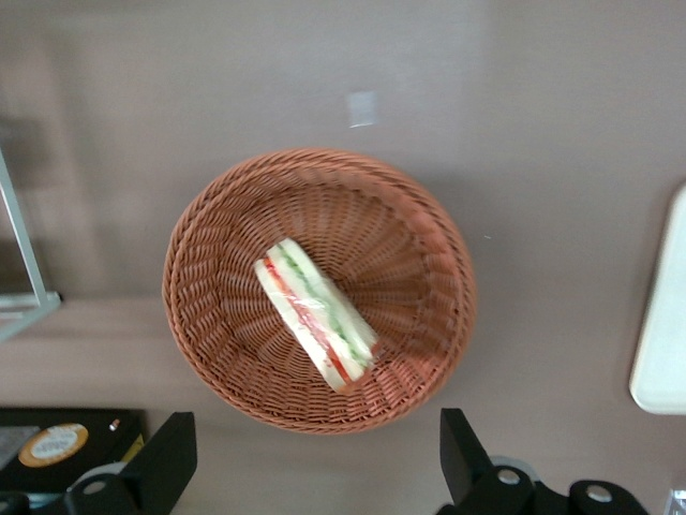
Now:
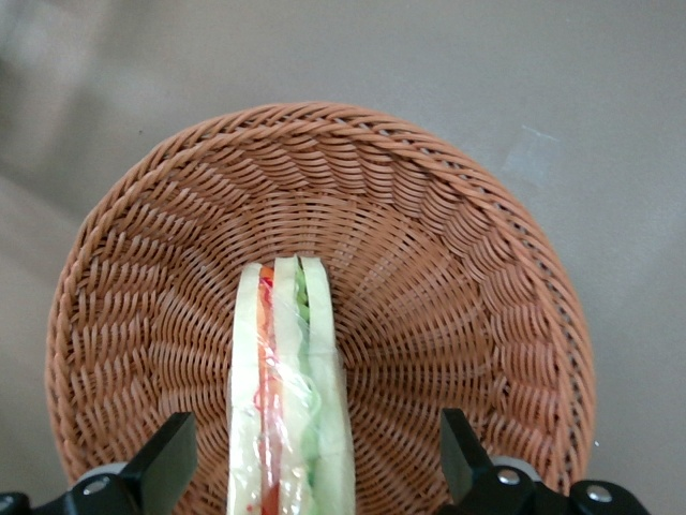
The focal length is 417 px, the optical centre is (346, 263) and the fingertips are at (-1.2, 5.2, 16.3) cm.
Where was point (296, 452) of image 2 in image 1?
[329, 330]
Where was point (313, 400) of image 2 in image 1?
[325, 306]
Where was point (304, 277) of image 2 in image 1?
[286, 252]
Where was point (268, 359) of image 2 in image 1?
[294, 301]
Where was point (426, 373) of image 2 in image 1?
[384, 278]
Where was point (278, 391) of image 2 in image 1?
[307, 311]
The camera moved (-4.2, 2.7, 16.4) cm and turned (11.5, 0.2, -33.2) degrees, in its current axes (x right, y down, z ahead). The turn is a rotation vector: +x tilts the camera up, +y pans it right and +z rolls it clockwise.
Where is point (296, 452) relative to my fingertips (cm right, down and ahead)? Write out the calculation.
Match in image 1: (329, 330)
Lens distortion: small
With the camera's turn undone = (329, 330) rotated by (-11.5, -0.2, 33.2) degrees = (267, 393)
Disparity in y = 393 - 452 = -59 px
Pixels from centre = 393 - 263 = 130 px
Depth = (focal length × move down - pixels from centre × move ahead) / disparity = (417 × 2.7 - 130 × 16.4) / (-59) = (1125.9 - 2132) / (-59) = -1006.1 / (-59) = 17.1 cm
Right of the camera = (x - centre x) × depth / focal length = (296 - 346) × 17.1 / 417 = -2.1 cm
Down from the camera = (y - centre y) × depth / focal length = (452 - 263) × 17.1 / 417 = 7.8 cm
Offset = (right, down, depth) - fingertips = (-2.1, 7.8, 17.1) - (-1.2, 5.2, 16.3) = (-0.9, 2.6, 0.8) cm
Would closing now pinch that exact spot? no
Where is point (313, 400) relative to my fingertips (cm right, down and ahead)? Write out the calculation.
Match in image 1: (325, 306)
Lens distortion: small
With the camera's turn undone = (325, 306) rotated by (-11.5, -0.2, 33.2) degrees = (278, 369)
Disparity in x = 278 - 313 = -35 px
Pixels from centre = 278 - 346 = -68 px
Depth = (focal length × move right - pixels from centre × move ahead) / disparity = (417 × (-4.2) - (-68) × 16.4) / (-35) = (-1751.4 - (-1115.2)) / (-35) = -636.2 / (-35) = 18.2 cm
Right of the camera = (x - centre x) × depth / focal length = (313 - 346) × 18.2 / 417 = -1.4 cm
Down from the camera = (y - centre y) × depth / focal length = (400 - 263) × 18.2 / 417 = 6.0 cm
Offset = (right, down, depth) - fingertips = (-1.4, 6.0, 18.2) - (-1.2, 5.2, 16.3) = (-0.2, 0.8, 1.9) cm
Would closing now pinch that exact spot? no
